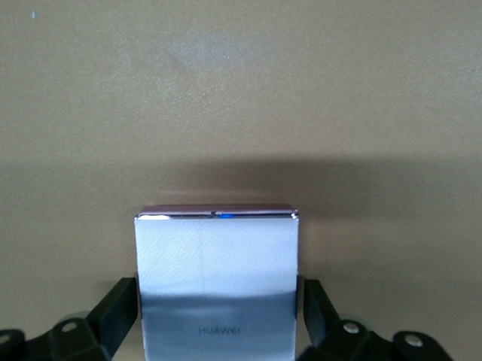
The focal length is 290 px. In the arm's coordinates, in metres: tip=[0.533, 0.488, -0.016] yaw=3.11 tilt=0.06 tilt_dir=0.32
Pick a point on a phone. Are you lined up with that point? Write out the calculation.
Phone: at (217, 286)
Where the gripper would land: (223, 287)
Gap right in the image ≈ 0.000 m
Gap up in the image ≈ 0.017 m
Image right, in the arm's axes = (cos(yaw), sin(yaw)) = (cos(3.11), sin(3.11)) = (-1.000, 0.032)
Image up, in the arm's axes = (-sin(yaw), cos(yaw)) = (-0.032, -1.000)
Move = gap right · image right + gap up · image up = 0.000 · (-1.000, 0.032) + 0.017 · (-0.032, -1.000) = (-0.001, -0.017) m
Goal = tip + move = (0.533, 0.488) + (-0.001, -0.017) = (0.532, 0.471) m
Length of the move = √((-0.001)² + (-0.017)²) = 0.017 m
Lined up (within 0.02 m)? 0.017 < 0.02, so yes
